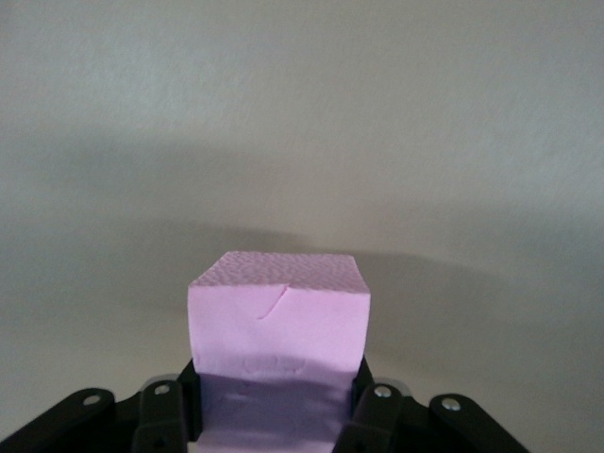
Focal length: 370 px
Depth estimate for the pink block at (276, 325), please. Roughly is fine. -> About 0.12m.
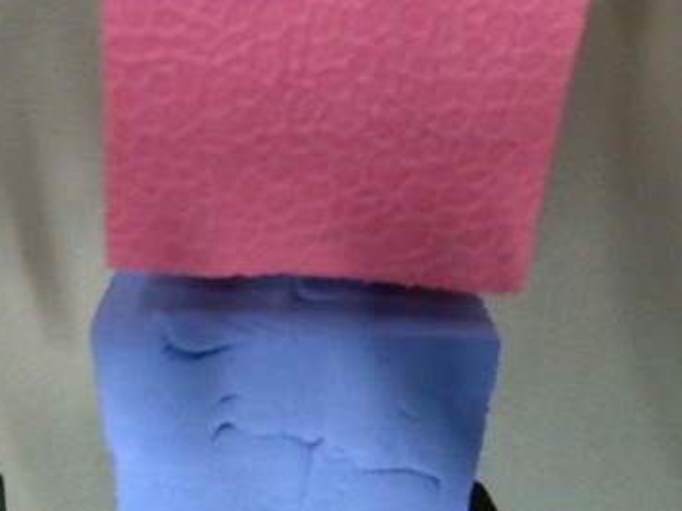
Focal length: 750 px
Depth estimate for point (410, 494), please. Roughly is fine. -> About 0.12m.
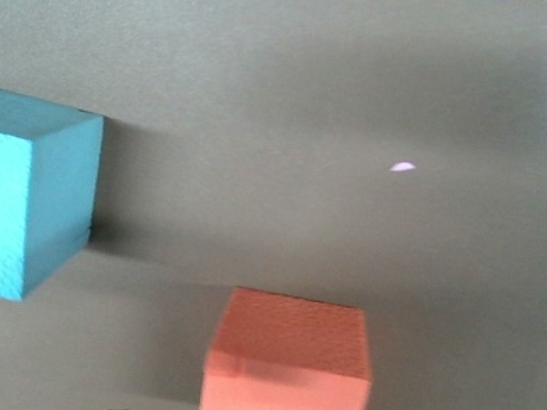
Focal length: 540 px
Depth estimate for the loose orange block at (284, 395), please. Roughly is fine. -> About 0.19m.
